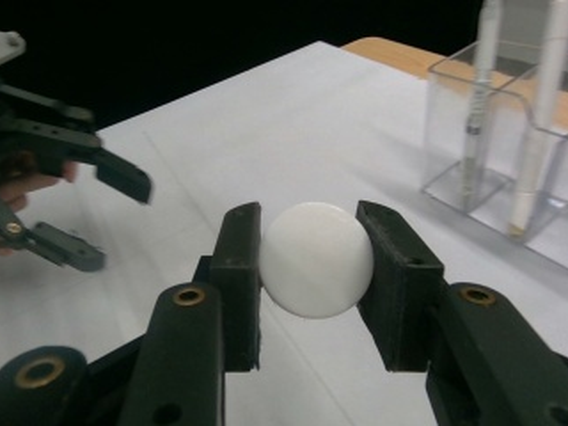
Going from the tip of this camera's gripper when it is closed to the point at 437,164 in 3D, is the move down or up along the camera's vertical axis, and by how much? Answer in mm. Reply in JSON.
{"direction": "up", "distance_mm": 42}

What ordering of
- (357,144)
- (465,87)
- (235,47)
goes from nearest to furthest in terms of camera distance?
(465,87)
(357,144)
(235,47)

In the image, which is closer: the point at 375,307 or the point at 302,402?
the point at 375,307

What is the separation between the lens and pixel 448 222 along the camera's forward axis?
11.07 inches

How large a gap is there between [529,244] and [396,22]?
4.359 feet

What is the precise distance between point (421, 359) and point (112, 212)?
335 millimetres

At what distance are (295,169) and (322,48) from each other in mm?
283

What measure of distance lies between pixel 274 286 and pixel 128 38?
2.865 feet

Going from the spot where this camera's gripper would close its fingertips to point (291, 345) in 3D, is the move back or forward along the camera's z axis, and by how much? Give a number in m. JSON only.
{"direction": "forward", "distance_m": 0.118}

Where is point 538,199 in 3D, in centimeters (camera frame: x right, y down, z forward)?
(14.7, -0.8, 22.6)

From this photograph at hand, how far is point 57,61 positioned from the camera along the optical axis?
72.4 cm

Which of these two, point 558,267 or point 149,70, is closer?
point 558,267

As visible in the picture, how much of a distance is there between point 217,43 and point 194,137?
2.035 ft

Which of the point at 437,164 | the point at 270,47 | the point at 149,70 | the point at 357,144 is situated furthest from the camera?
the point at 270,47

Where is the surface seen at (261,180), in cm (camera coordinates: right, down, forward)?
(-2.0, -3.0, 35.4)

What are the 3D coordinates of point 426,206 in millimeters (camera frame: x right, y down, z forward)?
(108, -5, 295)

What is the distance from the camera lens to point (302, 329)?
23.7 cm

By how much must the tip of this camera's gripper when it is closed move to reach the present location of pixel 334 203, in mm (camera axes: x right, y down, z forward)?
(35, -14, 203)

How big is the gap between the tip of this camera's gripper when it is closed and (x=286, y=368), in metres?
0.136

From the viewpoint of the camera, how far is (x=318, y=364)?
219 mm

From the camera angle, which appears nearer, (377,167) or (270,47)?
(377,167)

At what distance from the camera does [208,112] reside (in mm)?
468

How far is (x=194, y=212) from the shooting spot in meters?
0.337

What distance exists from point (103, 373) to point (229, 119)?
41.1cm

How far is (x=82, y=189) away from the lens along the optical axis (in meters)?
0.389

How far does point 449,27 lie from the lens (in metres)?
1.225

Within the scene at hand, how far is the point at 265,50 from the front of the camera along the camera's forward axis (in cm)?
106.2
